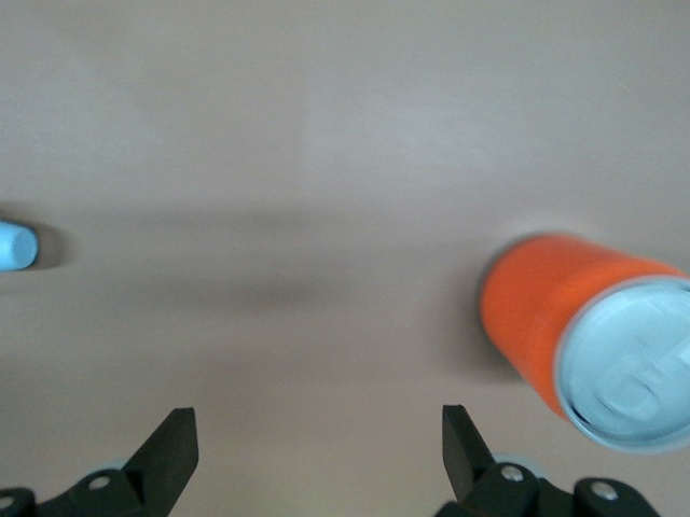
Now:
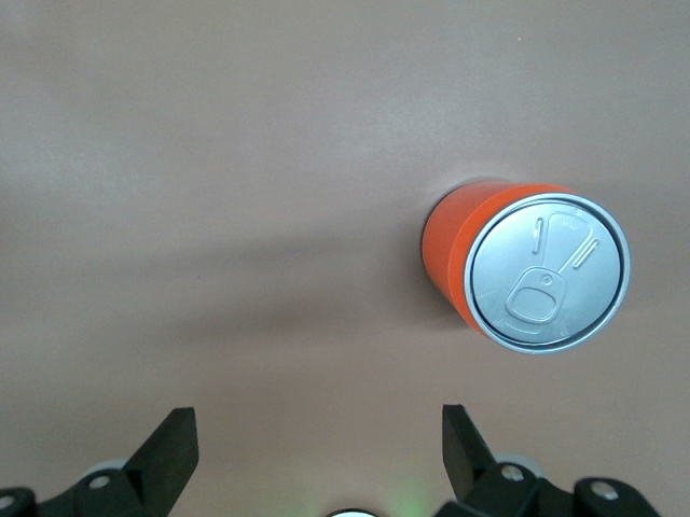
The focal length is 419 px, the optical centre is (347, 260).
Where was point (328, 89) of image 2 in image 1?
[405, 110]
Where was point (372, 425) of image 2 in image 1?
[393, 472]
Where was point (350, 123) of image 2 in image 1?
[423, 150]
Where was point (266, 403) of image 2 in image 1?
[283, 436]
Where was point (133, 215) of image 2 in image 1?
[165, 218]
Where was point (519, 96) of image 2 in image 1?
[609, 147]
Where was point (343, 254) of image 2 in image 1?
[392, 290]
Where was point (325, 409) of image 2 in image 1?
[345, 450]
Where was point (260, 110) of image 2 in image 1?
[326, 122]
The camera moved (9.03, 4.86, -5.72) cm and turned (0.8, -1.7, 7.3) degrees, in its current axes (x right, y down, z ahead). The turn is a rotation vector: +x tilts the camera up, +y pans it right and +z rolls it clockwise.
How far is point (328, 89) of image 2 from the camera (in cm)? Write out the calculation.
In image 1: (405, 110)
Lens distortion: small
Corrected for the turn = (405, 110) rotated by (-0.8, 1.7, -7.3) degrees = (398, 109)
Shift in x = 398 - 328 = 70 px
Pixels from centre = 398 - 347 = 51 px
Depth = (focal length * move right - pixels from centre * move ahead) / shift = (419 * 9.03 - 51 * (-5.72)) / 70 = (3783.57 - (-291.72)) / 70 = 4075.29 / 70 = 58.2 cm
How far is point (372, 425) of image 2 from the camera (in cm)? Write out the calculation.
In image 1: (393, 472)
Lens distortion: small
Corrected for the turn = (393, 472) rotated by (-0.8, 1.7, -7.3) degrees = (433, 472)
Shift in x = 433 - 372 = 61 px
Pixels from centre = 433 - 347 = 86 px
Depth = (focal length * move right - pixels from centre * move ahead) / shift = (419 * 9.03 - 86 * (-5.72)) / 61 = (3783.57 - (-491.92)) / 61 = 4275.49 / 61 = 70.1 cm
